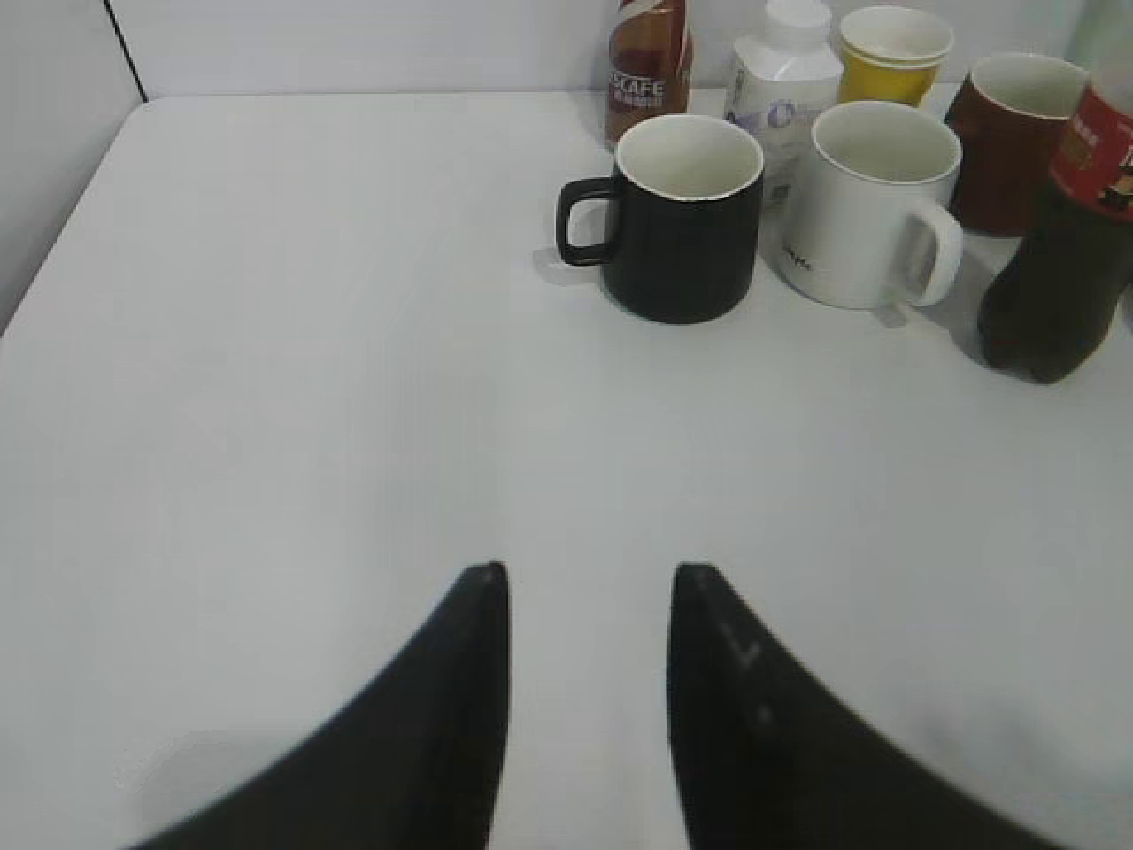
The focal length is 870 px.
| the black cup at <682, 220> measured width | 108 mm |
